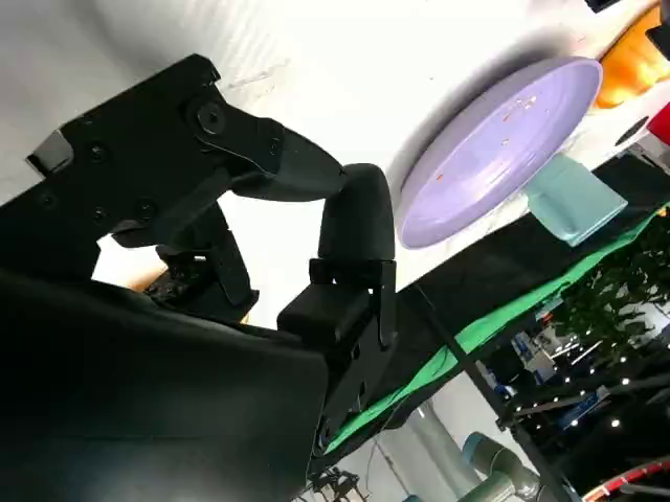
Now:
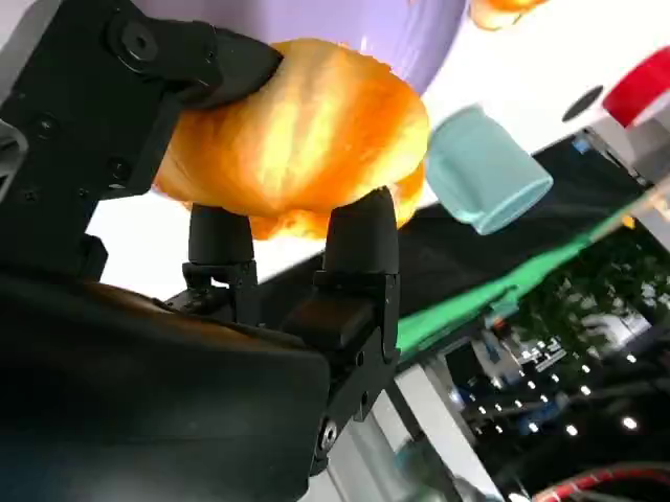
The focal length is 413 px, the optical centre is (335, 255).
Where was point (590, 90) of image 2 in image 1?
[639, 121]
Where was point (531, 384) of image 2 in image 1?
[566, 378]
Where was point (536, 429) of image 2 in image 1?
[576, 423]
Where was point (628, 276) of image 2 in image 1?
[662, 262]
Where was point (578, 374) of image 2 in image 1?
[615, 366]
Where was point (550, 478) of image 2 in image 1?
[600, 475]
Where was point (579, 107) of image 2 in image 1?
[629, 133]
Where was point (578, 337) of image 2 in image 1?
[616, 327]
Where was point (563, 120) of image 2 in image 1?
[616, 145]
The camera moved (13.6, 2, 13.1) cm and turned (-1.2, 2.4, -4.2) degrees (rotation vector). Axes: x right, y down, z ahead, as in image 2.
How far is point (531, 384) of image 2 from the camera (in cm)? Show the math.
Match in image 1: (566, 378)
Lens distortion: small
With the camera's turn undone = (566, 378) rotated by (1.2, -2.4, 4.2) degrees = (533, 382)
Disparity in x = 533 - 531 = 2 px, too small to triangulate
Estimated depth: about 438.0 cm
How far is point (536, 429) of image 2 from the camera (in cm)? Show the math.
Match in image 1: (576, 423)
Lens distortion: small
With the camera's turn undone = (576, 423) rotated by (1.2, -2.4, 4.2) degrees = (539, 425)
Disparity in y = 425 - 429 = -4 px, too small to triangulate
Estimated depth: about 429.2 cm
